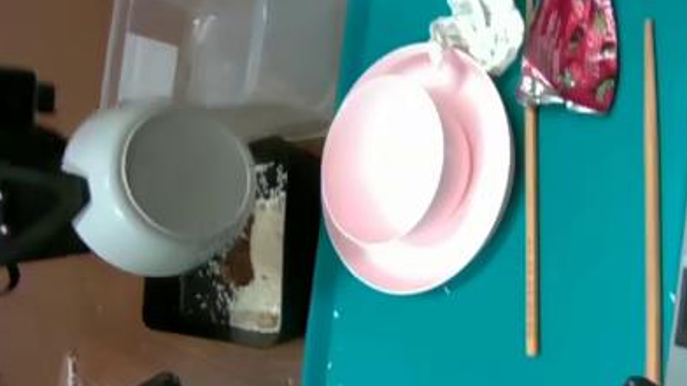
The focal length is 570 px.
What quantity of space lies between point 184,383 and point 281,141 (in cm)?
33.4

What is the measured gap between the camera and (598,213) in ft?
1.066

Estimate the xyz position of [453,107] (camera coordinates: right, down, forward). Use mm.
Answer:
(79, -61, 402)

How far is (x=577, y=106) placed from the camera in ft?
1.093

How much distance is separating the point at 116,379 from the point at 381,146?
583 millimetres

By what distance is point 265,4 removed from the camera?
44.5cm

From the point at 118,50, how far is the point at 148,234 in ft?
1.389

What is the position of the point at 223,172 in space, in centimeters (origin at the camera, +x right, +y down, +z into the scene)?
(-7.2, -1.2, 35.7)

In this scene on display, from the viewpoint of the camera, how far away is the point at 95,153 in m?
0.331

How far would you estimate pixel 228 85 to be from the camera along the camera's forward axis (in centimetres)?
67.1

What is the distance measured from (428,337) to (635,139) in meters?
0.198

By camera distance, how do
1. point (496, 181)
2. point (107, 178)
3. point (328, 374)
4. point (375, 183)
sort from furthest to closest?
point (328, 374) > point (375, 183) > point (496, 181) > point (107, 178)

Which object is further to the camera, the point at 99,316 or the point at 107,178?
the point at 99,316

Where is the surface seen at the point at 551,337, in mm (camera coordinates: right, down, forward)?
(128, 89, 338)

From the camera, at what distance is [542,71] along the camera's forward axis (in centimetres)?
33.8

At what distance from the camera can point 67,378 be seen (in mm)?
945

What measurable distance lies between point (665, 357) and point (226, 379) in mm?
447

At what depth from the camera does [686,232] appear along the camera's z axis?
7.91 inches

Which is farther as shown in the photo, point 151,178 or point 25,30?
point 25,30

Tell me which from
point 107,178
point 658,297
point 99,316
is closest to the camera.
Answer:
point 658,297

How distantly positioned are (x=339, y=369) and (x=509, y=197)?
217 millimetres

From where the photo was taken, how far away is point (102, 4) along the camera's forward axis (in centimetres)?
98.4

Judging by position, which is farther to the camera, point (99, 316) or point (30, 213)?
point (99, 316)
